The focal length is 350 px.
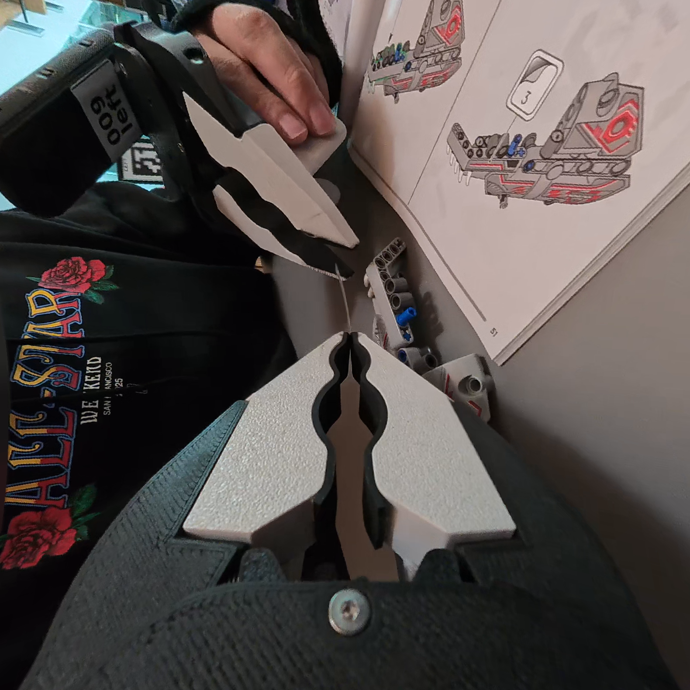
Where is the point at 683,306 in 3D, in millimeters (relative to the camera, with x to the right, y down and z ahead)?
(82, -9, 85)

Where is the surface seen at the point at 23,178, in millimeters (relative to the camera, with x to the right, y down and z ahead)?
(-149, -76, 172)

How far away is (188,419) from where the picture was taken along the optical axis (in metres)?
0.32

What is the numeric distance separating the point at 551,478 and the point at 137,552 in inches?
4.71

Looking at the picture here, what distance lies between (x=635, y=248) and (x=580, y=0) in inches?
2.98

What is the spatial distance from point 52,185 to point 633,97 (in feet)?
0.78

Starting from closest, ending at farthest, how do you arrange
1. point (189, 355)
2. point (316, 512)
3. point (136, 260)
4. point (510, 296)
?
point (316, 512)
point (510, 296)
point (189, 355)
point (136, 260)

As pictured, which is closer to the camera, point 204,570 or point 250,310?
point 204,570

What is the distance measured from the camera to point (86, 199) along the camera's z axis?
39.9 centimetres

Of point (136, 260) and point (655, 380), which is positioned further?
point (136, 260)

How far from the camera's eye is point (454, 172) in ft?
0.51

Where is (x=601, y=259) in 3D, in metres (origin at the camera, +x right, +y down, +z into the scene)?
(0.073, -0.024, 0.101)

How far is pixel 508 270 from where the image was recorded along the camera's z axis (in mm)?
130

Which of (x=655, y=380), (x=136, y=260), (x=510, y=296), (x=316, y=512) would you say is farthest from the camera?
(x=136, y=260)

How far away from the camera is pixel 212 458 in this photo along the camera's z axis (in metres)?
0.08

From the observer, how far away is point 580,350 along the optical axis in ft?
0.35

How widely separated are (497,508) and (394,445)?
24 millimetres

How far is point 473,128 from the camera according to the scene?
146 mm

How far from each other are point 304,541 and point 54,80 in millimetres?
234

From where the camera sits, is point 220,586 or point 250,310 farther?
point 250,310

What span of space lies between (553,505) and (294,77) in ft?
0.67

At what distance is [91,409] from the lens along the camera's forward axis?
0.932 ft

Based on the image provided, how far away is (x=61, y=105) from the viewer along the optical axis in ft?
0.58
